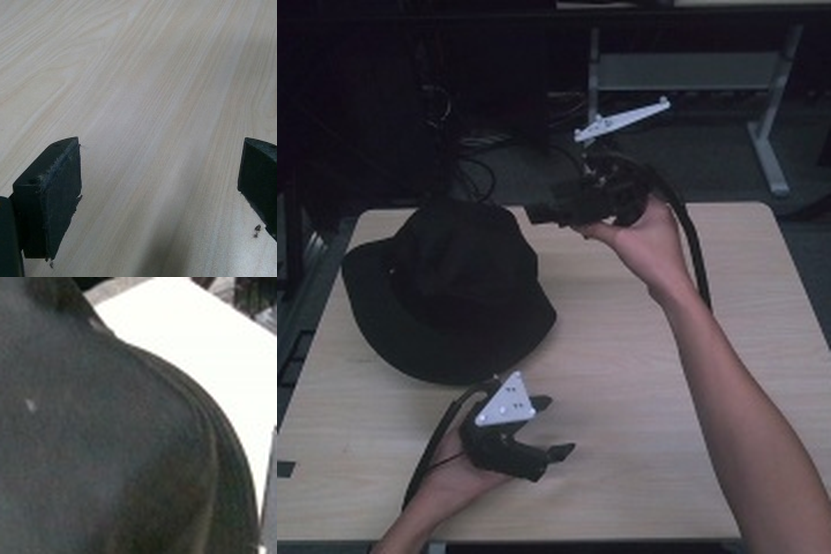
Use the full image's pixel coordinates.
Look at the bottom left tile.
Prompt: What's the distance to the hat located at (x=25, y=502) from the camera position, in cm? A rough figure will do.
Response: 16 cm.

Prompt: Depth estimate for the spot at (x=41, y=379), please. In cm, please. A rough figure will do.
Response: 17 cm.

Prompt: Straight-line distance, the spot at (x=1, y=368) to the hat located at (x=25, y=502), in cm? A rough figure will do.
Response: 4 cm.

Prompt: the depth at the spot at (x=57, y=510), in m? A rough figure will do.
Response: 0.16 m.

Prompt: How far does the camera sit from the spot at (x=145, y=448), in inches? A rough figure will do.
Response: 7 in.

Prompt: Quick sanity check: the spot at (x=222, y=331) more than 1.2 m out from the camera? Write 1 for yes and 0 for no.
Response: 0

